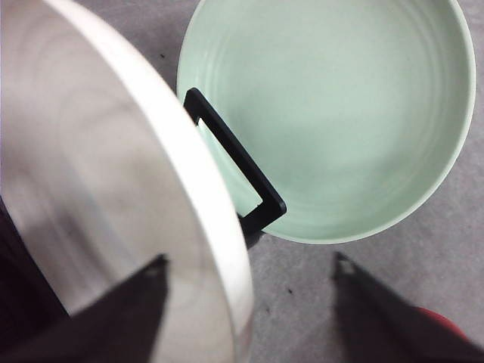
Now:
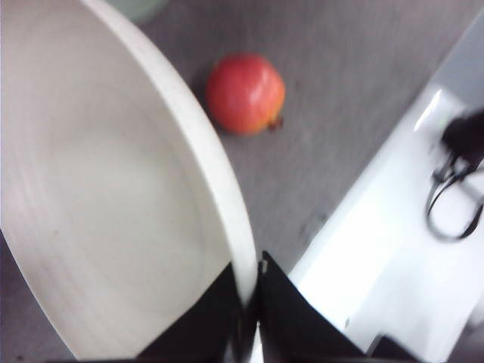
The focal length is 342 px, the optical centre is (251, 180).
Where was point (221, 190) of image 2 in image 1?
moved
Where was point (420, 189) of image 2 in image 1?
out of view
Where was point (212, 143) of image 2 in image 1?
moved
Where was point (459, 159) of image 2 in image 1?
out of view
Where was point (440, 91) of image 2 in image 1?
out of view
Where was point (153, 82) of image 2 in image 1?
moved
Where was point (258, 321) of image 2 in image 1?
on the gripper
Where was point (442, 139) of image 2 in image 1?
out of view
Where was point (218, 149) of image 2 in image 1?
moved
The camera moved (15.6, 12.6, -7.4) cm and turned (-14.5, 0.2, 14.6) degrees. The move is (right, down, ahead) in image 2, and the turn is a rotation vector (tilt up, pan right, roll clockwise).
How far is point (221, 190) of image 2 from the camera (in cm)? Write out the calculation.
Match in image 1: it moved, so can't triangulate
Estimated depth ≈ 8.5 cm
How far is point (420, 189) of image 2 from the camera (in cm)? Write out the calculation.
Match in image 1: out of view, so can't triangulate
Estimated depth ≈ 42.4 cm
